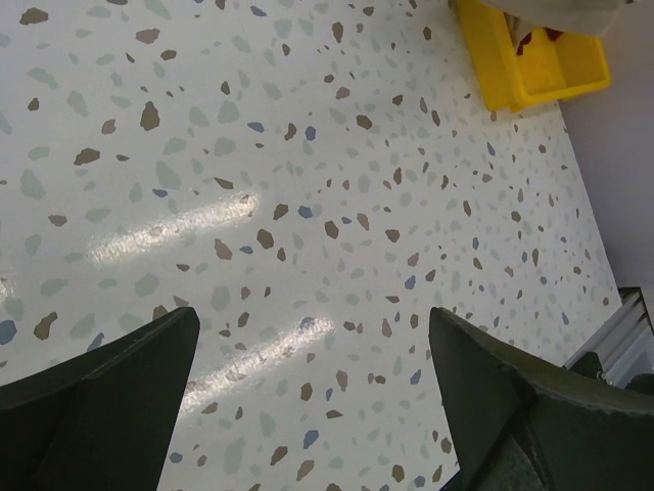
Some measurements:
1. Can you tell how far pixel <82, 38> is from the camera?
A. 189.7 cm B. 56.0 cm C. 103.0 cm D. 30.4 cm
D. 30.4 cm
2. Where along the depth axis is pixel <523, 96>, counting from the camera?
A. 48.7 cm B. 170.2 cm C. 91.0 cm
A. 48.7 cm
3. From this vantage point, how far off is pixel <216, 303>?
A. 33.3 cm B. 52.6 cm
A. 33.3 cm
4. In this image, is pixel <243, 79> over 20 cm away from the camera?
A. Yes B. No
A. Yes
